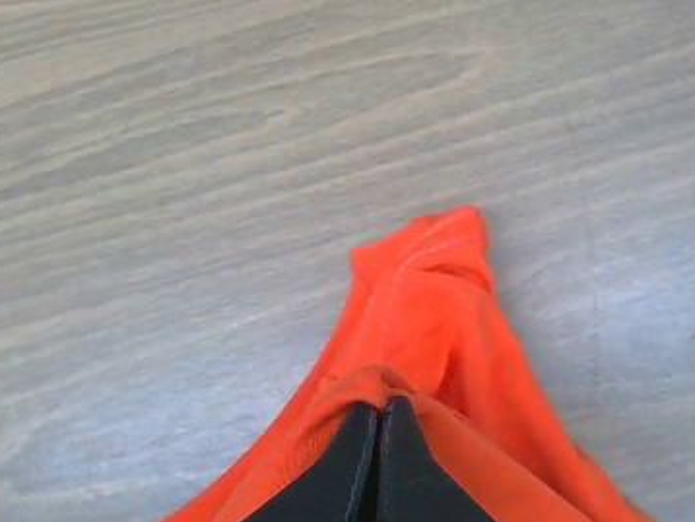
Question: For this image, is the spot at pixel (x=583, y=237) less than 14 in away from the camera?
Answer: Yes.

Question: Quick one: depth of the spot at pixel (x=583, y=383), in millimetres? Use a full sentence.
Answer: The distance between the lens and the spot at pixel (x=583, y=383) is 236 mm.

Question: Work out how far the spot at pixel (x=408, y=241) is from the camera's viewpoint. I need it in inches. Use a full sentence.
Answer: From the viewpoint of this photo, the spot at pixel (x=408, y=241) is 9.4 in away.

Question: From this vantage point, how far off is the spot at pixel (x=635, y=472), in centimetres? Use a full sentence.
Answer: The z-distance from the camera to the spot at pixel (x=635, y=472) is 22.9 cm.

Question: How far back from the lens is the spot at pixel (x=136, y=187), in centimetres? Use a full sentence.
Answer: In camera coordinates, the spot at pixel (x=136, y=187) has a depth of 27.2 cm.

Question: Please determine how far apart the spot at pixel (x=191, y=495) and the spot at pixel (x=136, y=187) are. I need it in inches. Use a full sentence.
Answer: The vector from the spot at pixel (x=191, y=495) to the spot at pixel (x=136, y=187) has a length of 4.2 in.

